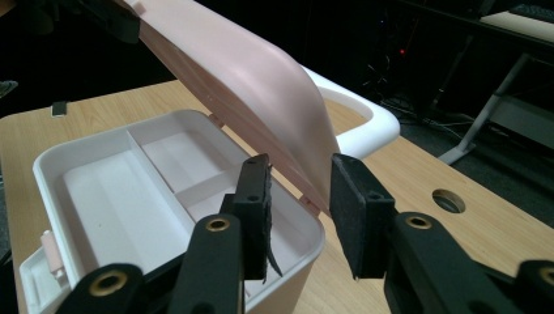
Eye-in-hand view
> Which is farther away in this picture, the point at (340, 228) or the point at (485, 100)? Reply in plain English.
Comparing how far the point at (340, 228) and the point at (485, 100) are from the camera, the farther is the point at (485, 100).
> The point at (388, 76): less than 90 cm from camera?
no
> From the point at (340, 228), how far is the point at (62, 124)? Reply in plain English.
Going straight from the point at (340, 228) to the point at (62, 124) covers 55.1 cm.
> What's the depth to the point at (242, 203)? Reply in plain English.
In camera coordinates, the point at (242, 203) has a depth of 7.4 cm.
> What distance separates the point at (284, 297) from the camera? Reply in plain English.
The camera sees the point at (284, 297) at a depth of 22.2 cm.
